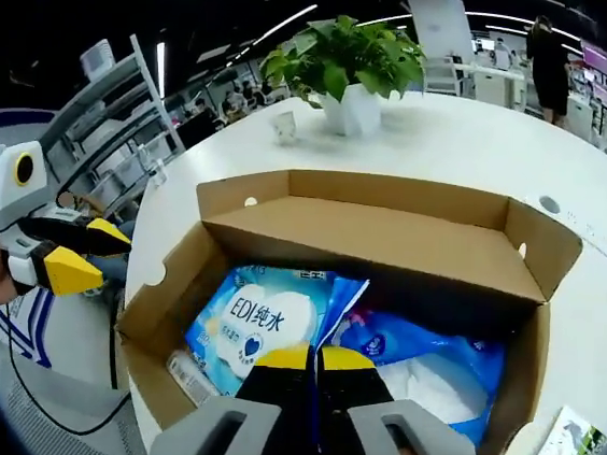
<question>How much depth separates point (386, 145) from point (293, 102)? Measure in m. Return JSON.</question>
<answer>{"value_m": 0.838}</answer>
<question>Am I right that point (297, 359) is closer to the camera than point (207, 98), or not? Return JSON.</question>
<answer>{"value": true}</answer>
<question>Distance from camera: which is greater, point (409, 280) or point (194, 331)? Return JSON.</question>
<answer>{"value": "point (194, 331)"}</answer>
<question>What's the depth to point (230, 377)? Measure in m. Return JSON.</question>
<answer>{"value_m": 0.137}</answer>
